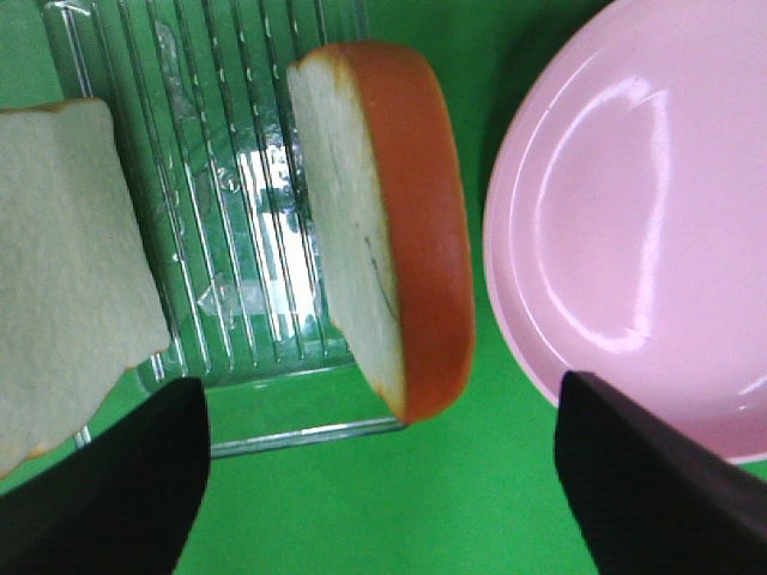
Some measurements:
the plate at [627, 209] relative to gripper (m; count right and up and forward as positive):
0.109, 0.002, 0.147
